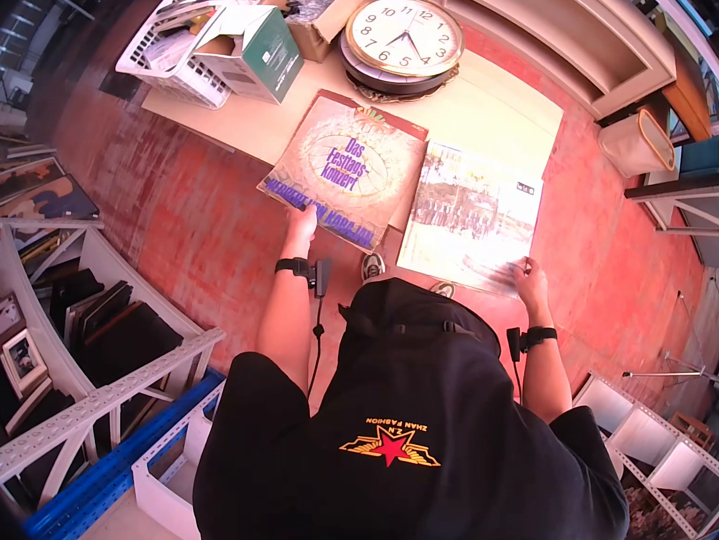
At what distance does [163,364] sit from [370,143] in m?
1.161

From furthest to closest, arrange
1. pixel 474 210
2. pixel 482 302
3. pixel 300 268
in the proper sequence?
1. pixel 482 302
2. pixel 474 210
3. pixel 300 268

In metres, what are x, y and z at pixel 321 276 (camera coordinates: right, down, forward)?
(-0.071, 0.011, 0.534)

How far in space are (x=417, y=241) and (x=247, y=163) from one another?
1.248m

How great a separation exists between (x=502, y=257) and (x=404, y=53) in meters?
0.539

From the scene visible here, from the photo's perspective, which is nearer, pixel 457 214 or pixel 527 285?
pixel 527 285

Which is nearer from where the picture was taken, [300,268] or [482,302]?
[300,268]

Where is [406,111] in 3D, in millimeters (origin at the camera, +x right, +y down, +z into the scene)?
(112, -389, 628)

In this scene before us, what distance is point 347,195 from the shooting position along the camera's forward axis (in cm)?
67.9

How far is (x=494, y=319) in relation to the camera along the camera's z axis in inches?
57.04

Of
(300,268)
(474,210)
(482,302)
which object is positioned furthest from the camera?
(482,302)

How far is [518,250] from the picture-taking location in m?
0.618

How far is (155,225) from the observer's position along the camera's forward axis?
1.558 meters

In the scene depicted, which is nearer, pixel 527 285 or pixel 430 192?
pixel 527 285

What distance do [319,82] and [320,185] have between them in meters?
0.296

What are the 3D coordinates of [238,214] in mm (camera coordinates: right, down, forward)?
(-686, -306, 1513)

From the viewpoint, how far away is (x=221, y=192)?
150.0 cm

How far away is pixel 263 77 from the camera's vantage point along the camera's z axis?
0.520m

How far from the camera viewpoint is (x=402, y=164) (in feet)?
2.148

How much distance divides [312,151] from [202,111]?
1.304 feet

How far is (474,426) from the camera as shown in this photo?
21.3 cm

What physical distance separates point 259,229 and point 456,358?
4.586 feet

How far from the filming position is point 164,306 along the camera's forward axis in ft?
4.764
